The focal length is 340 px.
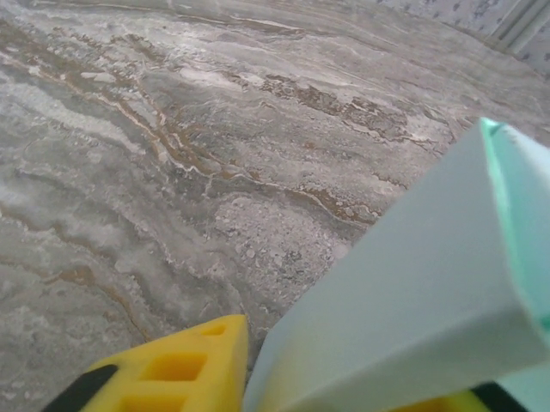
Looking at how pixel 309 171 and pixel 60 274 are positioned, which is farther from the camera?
pixel 309 171

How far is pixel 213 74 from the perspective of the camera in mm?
216

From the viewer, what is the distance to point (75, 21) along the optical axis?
200 millimetres

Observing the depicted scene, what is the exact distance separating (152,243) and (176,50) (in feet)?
0.47

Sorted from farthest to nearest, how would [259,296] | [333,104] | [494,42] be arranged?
[494,42] > [333,104] > [259,296]

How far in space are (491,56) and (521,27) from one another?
0.16m

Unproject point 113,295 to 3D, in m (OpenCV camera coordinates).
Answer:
(-0.059, 0.032, 0.119)

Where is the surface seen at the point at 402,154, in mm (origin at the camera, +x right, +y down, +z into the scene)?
(88, -37, 239)

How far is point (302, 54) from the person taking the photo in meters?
0.28

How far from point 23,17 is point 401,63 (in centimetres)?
30.8

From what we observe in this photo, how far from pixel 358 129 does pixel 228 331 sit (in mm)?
193

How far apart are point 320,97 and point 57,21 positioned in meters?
0.17

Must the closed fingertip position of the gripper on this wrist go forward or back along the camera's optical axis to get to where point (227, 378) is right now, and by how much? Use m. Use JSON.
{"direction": "back", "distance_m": 0.027}

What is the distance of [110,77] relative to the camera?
183 millimetres

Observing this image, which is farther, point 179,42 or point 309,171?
point 179,42

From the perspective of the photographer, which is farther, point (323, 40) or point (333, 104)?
point (323, 40)

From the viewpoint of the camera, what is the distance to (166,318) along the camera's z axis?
0.396 ft

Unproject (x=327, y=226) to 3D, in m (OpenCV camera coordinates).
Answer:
(0.025, 0.010, 0.174)

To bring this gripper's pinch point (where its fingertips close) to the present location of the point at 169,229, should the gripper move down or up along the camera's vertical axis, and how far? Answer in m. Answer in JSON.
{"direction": "up", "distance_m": 0.025}

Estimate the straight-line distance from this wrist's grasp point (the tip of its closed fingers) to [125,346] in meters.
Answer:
0.06

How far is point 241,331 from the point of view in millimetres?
82

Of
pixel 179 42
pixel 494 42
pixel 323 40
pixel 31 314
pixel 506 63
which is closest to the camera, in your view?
pixel 31 314

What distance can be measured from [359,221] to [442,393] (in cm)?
13.3

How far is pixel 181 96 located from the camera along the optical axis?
19.3 cm

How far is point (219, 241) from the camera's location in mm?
147

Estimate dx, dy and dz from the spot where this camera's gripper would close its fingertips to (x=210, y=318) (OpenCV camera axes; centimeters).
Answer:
(-2.7, 0.7, 3.3)

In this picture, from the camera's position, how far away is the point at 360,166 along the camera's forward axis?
8.41 inches
